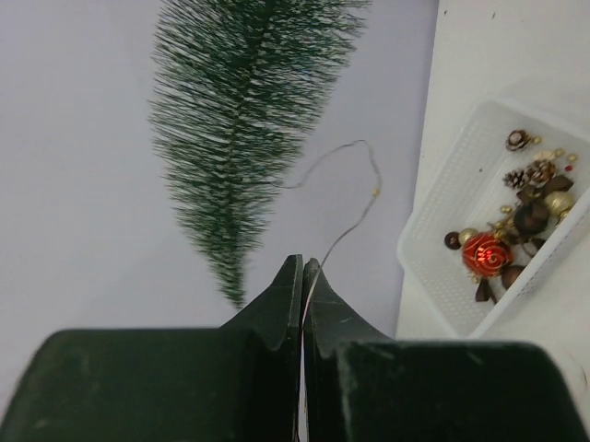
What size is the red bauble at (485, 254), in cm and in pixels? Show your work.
Real span ≈ 6.6 cm
Edge pixels: (470, 238), (500, 269)
Span in pixels = √((500 − 470)² + (269 − 238)²) = 43 px
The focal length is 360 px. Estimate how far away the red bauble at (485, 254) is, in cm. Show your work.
Depth = focal length × real span ÷ span in pixels = 360 × 6.6 ÷ 43 = 55.3 cm
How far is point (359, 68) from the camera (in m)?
0.846
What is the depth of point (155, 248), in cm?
70.0
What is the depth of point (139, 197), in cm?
69.2
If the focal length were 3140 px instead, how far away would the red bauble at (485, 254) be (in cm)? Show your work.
Depth = focal length × real span ÷ span in pixels = 3140 × 6.6 ÷ 43 = 482.0 cm
